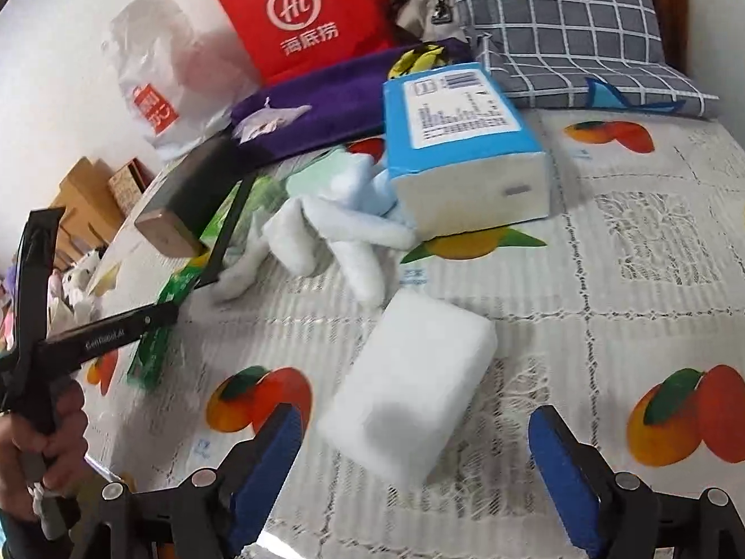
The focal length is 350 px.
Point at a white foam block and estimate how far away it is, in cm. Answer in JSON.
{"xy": [394, 412], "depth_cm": 14.0}
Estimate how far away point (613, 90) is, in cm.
24.0
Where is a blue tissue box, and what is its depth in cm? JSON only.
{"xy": [466, 165], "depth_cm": 17.2}
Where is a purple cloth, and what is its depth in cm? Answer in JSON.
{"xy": [344, 94], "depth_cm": 39.9}
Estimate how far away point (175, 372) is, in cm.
22.0
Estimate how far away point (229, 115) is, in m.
0.453
